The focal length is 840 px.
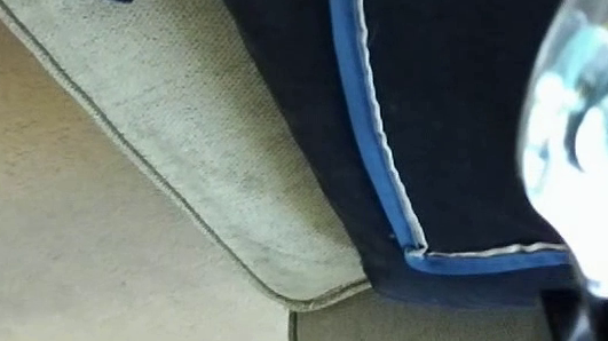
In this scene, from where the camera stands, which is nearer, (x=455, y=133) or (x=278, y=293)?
(x=455, y=133)

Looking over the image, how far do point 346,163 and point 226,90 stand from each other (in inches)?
5.73

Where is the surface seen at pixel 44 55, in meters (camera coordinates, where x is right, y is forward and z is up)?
(-0.162, 0.580, 0.071)

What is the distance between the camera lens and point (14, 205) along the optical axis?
139.6cm

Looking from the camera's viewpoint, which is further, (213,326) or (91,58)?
(213,326)

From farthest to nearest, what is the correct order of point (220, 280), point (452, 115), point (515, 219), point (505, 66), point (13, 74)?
point (220, 280)
point (13, 74)
point (515, 219)
point (452, 115)
point (505, 66)

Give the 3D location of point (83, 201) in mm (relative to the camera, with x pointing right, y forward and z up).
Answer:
(-334, 1370, -52)

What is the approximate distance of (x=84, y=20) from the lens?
21.72 inches

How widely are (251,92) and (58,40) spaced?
0.402 ft

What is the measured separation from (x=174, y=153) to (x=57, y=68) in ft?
0.294

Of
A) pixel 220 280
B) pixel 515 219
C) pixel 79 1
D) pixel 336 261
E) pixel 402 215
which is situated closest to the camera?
pixel 515 219

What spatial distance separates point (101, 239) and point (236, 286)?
9.01 inches

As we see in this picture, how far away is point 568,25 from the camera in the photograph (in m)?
0.138

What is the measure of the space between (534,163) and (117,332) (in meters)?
1.540

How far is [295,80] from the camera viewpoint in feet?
1.385

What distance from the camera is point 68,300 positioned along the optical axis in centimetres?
155.6

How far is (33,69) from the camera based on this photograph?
120.3 centimetres

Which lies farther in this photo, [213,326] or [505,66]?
[213,326]

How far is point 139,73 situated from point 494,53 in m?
0.291

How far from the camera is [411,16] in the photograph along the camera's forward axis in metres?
0.348

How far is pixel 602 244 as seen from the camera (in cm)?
15.0

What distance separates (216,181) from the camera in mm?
611

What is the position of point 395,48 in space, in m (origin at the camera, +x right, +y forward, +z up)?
(0.040, 0.363, 0.052)
